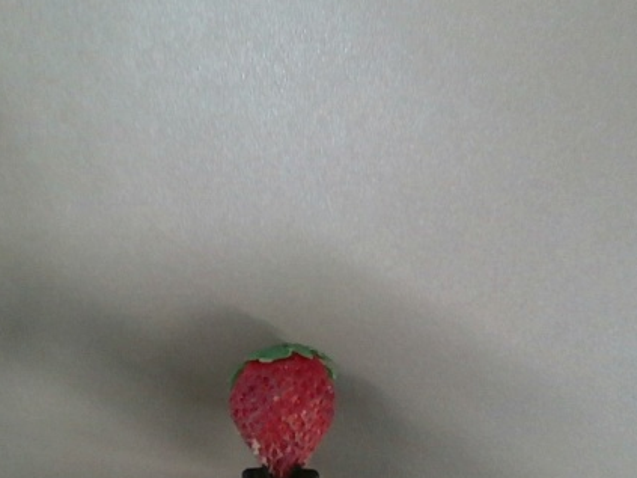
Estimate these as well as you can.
gripper aperture needed for the red strawberry in mm?
29 mm
Can you tell how far the red strawberry is from the camera in mm?
150 mm
